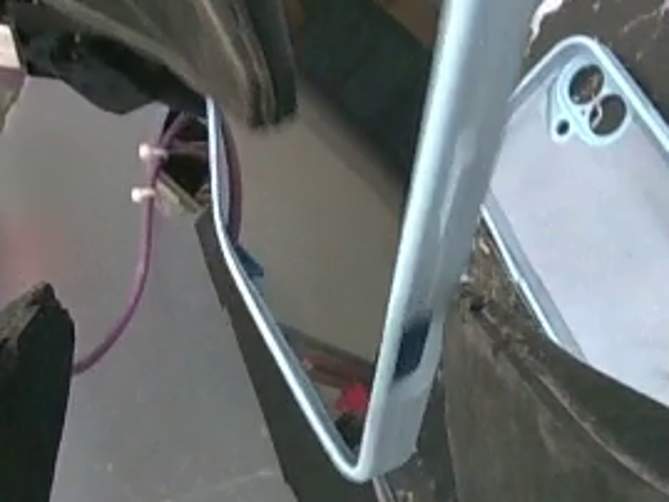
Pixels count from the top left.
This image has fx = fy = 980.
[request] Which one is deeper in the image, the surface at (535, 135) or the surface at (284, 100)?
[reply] surface at (535, 135)
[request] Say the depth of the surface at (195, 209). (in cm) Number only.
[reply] 56.3
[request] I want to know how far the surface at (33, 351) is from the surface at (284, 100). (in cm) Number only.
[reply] 6.6
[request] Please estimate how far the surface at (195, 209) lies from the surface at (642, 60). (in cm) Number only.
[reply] 28.3
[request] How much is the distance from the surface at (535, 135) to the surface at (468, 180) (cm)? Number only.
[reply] 27.4
